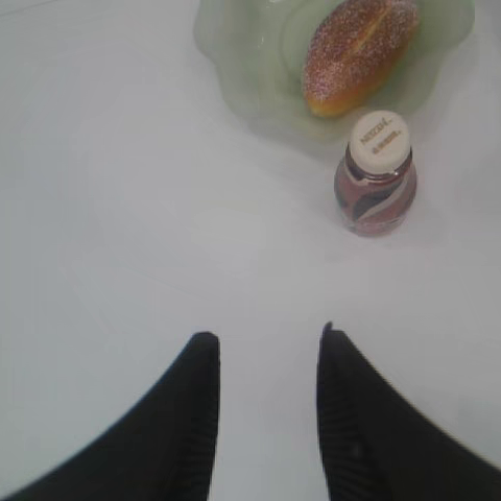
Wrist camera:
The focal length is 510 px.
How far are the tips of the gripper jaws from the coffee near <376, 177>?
Distance is 191 mm.

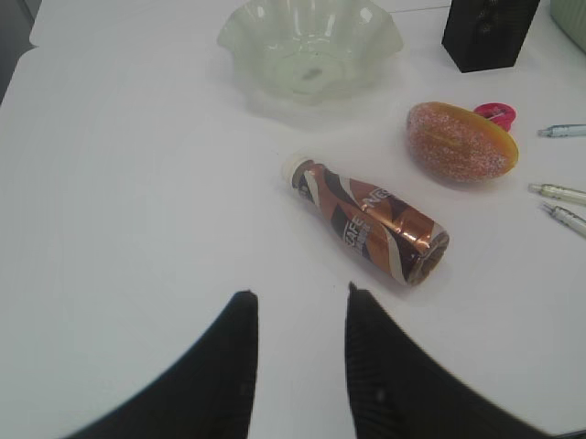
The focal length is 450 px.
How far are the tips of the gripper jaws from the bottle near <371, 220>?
Distance is 253 mm.

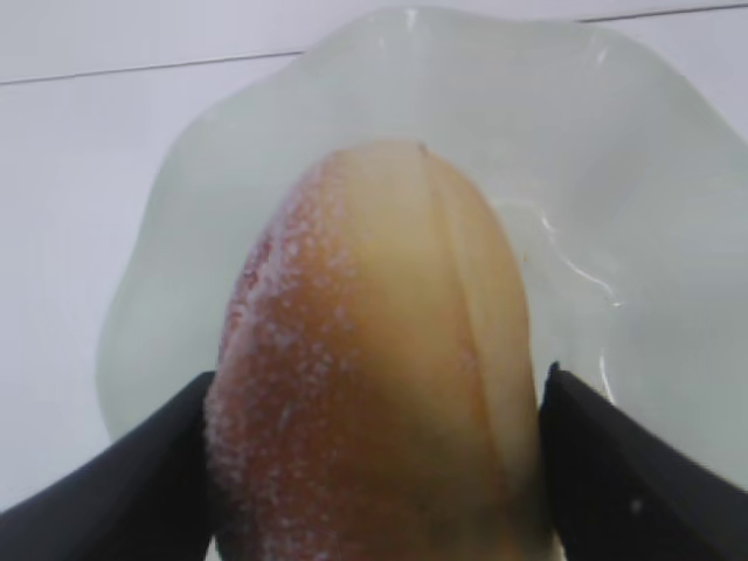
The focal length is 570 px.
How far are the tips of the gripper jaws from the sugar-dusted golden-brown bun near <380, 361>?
Distance is 37 mm.

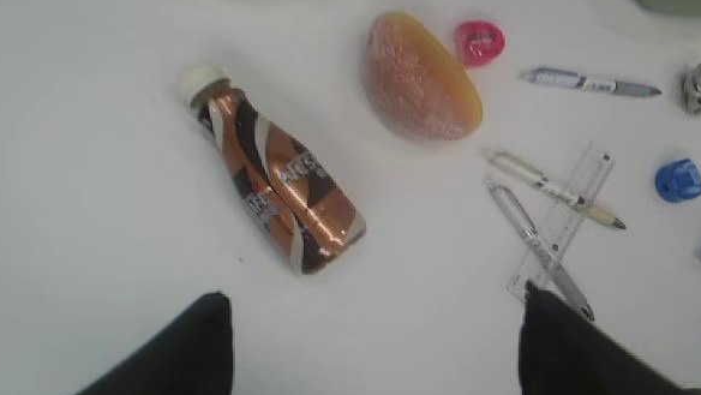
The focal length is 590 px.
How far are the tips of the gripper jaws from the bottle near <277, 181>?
Distance is 268 mm.

